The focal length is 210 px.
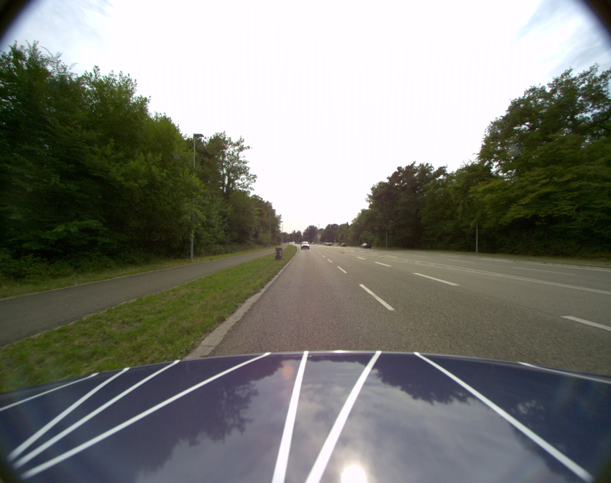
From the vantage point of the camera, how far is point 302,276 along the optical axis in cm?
1042

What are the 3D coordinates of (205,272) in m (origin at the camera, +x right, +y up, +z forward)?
(-5.40, -1.51, 11.51)

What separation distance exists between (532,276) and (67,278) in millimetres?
19490

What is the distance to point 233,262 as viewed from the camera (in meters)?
16.5

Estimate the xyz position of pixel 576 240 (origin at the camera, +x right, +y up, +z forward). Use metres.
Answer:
(23.06, 0.26, 18.35)

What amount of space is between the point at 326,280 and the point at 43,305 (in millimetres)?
8568

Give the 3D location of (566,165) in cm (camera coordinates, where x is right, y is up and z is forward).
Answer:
(2358, 708, 1948)

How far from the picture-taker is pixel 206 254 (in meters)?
19.1

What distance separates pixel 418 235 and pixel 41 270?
50.9 m

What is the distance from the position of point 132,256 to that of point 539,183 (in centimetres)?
3275

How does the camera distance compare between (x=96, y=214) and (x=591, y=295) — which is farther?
(x=96, y=214)

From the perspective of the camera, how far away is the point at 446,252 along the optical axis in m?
30.9

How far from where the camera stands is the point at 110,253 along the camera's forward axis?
1102 centimetres

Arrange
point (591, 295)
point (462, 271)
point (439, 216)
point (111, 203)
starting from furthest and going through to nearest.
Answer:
1. point (439, 216)
2. point (462, 271)
3. point (111, 203)
4. point (591, 295)

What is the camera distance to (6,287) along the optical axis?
6132 millimetres

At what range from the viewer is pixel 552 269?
12.4 m

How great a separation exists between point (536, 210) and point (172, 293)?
27539mm

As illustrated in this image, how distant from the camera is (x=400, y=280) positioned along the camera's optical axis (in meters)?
9.28

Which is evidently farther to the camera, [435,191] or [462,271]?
[435,191]

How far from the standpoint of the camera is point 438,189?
38.8 m

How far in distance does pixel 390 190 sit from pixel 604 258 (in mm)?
32418

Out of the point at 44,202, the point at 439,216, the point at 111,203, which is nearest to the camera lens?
the point at 44,202

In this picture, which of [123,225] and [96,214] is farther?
[123,225]
